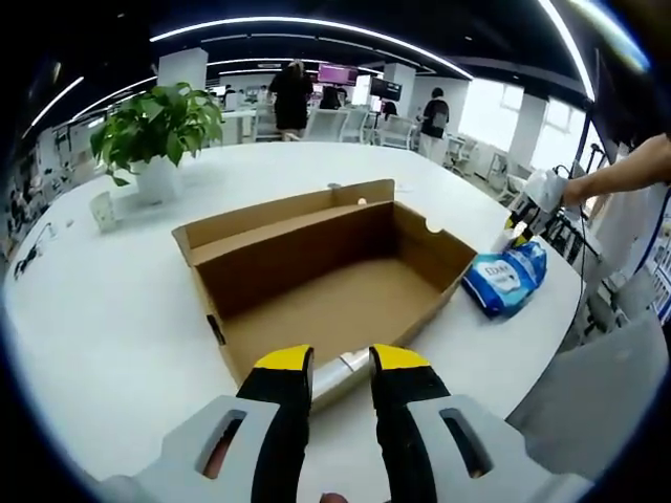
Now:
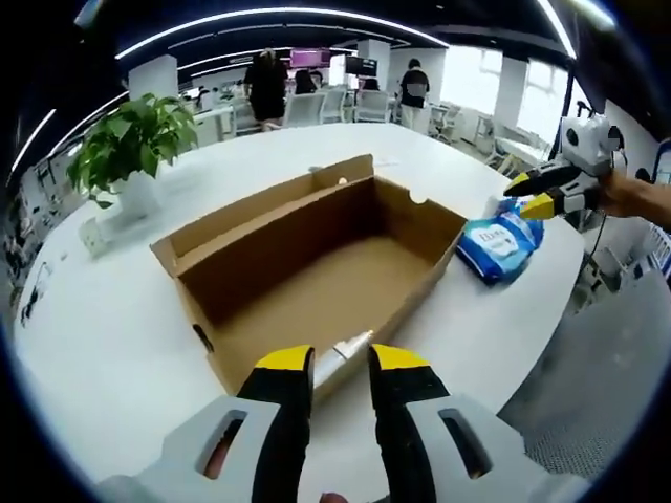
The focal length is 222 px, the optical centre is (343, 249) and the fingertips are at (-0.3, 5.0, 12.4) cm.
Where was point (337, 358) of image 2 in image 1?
[342, 367]
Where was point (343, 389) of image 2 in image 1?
[347, 398]
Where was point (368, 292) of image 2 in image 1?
[377, 310]
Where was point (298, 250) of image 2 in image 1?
[314, 261]
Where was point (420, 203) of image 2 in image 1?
[435, 232]
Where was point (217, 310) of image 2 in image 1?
[229, 305]
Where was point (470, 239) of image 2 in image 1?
[476, 271]
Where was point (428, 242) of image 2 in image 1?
[438, 270]
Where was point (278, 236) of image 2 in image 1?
[295, 244]
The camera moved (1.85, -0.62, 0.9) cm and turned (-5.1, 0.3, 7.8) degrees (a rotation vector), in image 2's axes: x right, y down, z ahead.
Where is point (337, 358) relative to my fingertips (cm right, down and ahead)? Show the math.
Match in image 1: (342, 367)
Lens distortion: too large to triangulate
Depth by eye ≈ 17.9 cm
Right of the camera ≈ -0.5 cm
Down from the camera ≈ 9.6 cm
From the fingertips = (right, down, depth) - fingertips = (-0.5, 9.6, 17.9) - (-0.3, 5.0, 12.4) = (-0.2, 4.6, 5.5) cm
Between the fingers? no
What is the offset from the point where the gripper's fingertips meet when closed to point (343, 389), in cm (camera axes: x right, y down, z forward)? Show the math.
Match in image 1: (347, 398)
Lens distortion: too large to triangulate
Depth by eye ≈ 18.2 cm
Right of the camera ≈ 0.0 cm
Down from the camera ≈ 13.4 cm
From the fingertips = (right, down, depth) - fingertips = (0.0, 13.4, 18.2) - (-0.3, 5.0, 12.4) = (0.3, 8.4, 5.8) cm
Between the fingers? no
